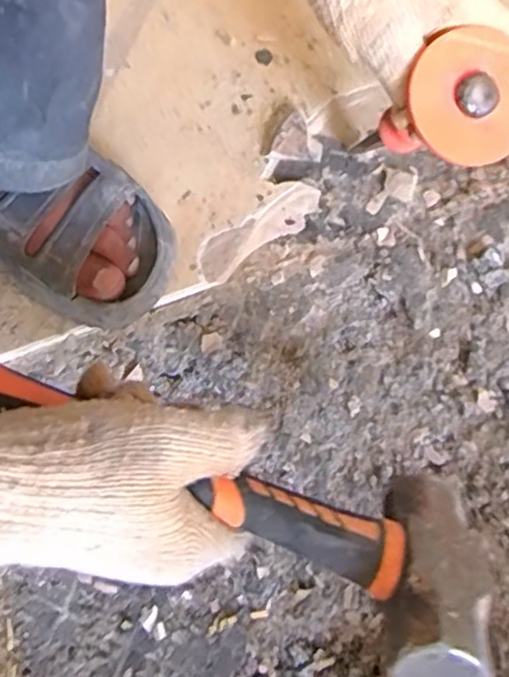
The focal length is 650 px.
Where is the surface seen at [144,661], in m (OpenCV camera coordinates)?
(-0.063, 0.183, 0.378)

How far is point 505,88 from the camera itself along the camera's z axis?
1.252 ft

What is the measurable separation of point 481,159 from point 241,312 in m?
0.189

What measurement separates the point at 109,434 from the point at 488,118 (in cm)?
28.0

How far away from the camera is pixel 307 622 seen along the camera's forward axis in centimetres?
39.2

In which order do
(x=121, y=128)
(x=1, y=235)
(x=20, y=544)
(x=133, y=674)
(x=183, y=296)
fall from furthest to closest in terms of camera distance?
(x=121, y=128) → (x=183, y=296) → (x=1, y=235) → (x=133, y=674) → (x=20, y=544)

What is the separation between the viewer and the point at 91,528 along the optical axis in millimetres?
253

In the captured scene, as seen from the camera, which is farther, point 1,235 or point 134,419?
point 1,235

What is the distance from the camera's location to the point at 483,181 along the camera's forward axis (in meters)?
0.535

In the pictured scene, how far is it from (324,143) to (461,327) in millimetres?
188

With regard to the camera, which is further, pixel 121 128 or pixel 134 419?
pixel 121 128

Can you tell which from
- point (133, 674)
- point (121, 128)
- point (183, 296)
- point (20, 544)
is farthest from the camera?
point (121, 128)

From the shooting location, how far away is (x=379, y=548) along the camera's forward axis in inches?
11.95

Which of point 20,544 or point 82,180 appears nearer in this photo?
point 20,544

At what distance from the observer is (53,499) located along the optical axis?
0.802ft

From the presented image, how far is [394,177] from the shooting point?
529mm

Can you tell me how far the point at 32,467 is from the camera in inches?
9.57

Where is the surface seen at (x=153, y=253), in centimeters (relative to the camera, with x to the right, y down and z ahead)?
(-7.3, -6.1, 46.3)

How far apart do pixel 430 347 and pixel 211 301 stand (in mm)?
159

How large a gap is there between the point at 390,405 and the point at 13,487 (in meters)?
0.279

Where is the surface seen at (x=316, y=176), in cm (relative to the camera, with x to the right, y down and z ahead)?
(5.0, -13.2, 53.0)

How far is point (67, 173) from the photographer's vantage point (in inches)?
15.93

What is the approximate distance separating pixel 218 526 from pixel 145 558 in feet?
0.132
